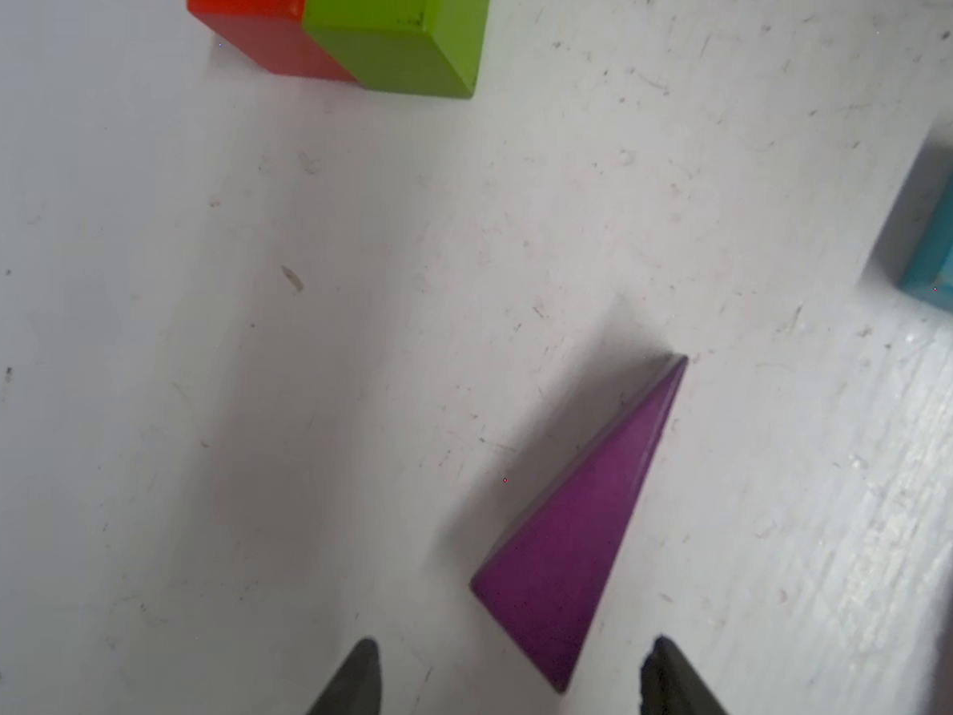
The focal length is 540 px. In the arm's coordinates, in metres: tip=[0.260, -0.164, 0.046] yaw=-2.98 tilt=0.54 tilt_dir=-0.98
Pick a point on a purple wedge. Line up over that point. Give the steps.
Purple wedge: at (577, 524)
Where the gripper would land: (521, 637)
Offset right in the picture: about 0.011 m
Offset up in the picture: about 0.020 m
Picture right, in the arm's axes = (cos(yaw), sin(yaw)) = (cos(-2.98), sin(-2.98)) = (-0.987, -0.161)
Picture up, in the arm's axes = (-sin(yaw), cos(yaw)) = (0.161, -0.987)
Move = offset right * picture right + offset up * picture up = 0.011 * (-0.987, -0.161) + 0.020 * (0.161, -0.987) = (-0.008, -0.022) m
New position = tip + move = (0.260, -0.164) + (-0.008, -0.022) = (0.252, -0.186) m
Distance to move = sqrt((-0.008)^2 + (-0.022)^2) = 0.023 m
Lined up to begin with (within 0.02 m)? 0.023 >= 0.02, so no
